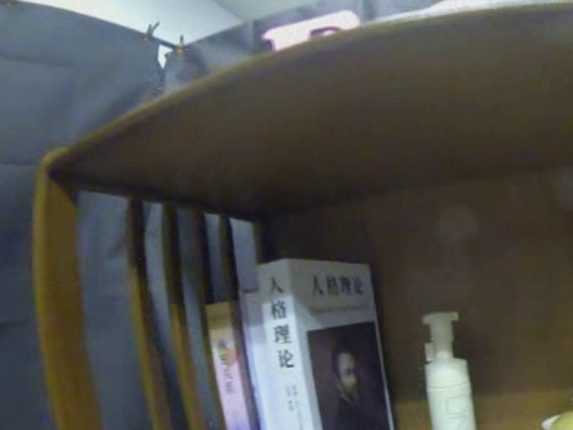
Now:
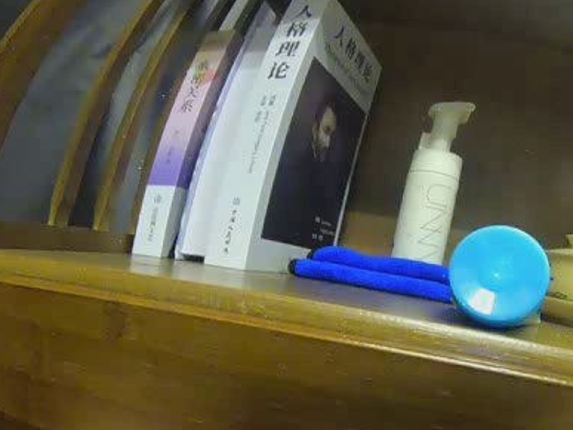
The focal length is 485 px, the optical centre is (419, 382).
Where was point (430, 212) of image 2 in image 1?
[454, 422]
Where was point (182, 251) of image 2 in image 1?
out of view
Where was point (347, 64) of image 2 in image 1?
[337, 302]
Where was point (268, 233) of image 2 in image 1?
out of view
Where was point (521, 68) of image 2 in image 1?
[489, 217]
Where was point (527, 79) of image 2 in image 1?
[499, 228]
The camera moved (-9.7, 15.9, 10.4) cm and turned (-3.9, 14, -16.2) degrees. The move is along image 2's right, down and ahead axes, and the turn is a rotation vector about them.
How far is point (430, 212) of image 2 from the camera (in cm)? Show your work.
In image 1: (454, 422)
Lens distortion: too large to triangulate
Depth ~ 36.8 cm
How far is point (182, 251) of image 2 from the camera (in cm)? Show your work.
In image 1: out of view, so can't triangulate
Depth ~ 31.7 cm
